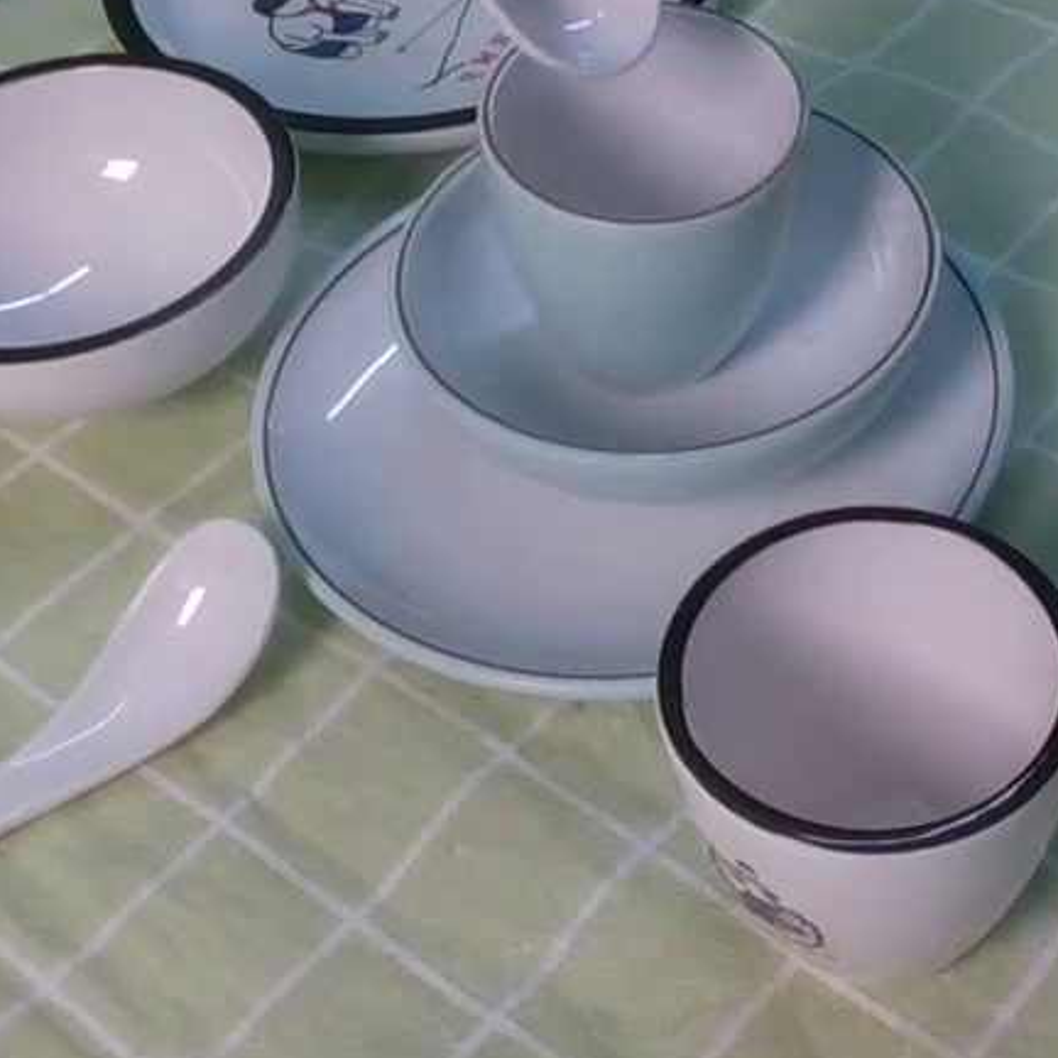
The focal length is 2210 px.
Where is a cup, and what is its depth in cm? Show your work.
Location: (870, 655)
Opposite edges: (769, 931), (957, 519)
Size in pixels = √((957 − 769)² + (931 − 519)²) = 453 px
Actual size ≈ 8.4 cm
Depth = focal length × actual size / size in pixels = 2210 × 8.4 / 453 = 41.0 cm
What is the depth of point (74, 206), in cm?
57.4
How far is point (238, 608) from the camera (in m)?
0.49
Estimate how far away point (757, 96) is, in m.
0.50
